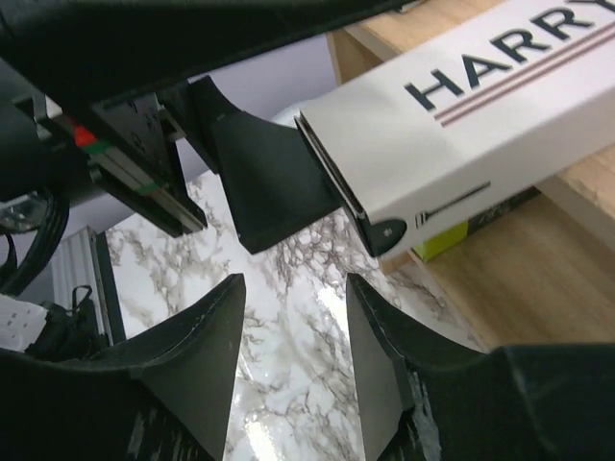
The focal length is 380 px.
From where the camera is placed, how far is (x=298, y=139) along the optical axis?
175 mm

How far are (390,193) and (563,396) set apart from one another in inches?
3.53

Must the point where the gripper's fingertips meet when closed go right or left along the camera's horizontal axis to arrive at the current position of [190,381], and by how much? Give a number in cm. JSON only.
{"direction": "left", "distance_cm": 2.0}

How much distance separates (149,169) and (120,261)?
29.14 inches

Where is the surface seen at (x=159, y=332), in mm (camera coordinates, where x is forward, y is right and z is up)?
(89, -36, -24)

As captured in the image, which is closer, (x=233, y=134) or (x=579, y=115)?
(x=579, y=115)

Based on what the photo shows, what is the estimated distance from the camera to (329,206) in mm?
163

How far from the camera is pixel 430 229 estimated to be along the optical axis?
5.27 inches

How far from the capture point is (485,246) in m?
0.349

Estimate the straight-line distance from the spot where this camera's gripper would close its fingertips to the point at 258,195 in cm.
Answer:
4.6

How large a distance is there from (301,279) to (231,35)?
1.862 feet

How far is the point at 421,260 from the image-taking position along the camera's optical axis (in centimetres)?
35.8

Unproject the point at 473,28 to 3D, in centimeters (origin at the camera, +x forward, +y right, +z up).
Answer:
(13.7, 6.0, 7.5)

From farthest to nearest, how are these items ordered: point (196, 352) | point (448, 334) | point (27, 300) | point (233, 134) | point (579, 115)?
point (27, 300) > point (448, 334) > point (233, 134) > point (579, 115) > point (196, 352)

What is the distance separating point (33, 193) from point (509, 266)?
13.59 inches

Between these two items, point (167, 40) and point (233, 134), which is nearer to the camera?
point (167, 40)

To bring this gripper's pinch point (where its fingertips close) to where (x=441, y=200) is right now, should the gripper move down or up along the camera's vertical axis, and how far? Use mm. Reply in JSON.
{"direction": "up", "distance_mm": 30}

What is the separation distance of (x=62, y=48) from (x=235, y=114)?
0.124 metres

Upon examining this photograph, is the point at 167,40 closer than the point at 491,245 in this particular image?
Yes

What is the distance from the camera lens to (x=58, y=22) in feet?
0.207

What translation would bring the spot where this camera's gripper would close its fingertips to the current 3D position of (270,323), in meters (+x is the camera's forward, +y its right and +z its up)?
(0.453, -0.057, -0.125)

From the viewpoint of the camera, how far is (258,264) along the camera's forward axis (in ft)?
2.190

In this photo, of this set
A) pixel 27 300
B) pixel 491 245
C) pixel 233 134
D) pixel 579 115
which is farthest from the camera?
pixel 27 300

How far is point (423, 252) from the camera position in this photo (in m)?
0.344

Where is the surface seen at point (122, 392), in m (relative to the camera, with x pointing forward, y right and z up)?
(0.052, -0.026, -0.022)

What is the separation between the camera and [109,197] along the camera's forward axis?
806 mm

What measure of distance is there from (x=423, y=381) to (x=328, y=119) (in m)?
0.108
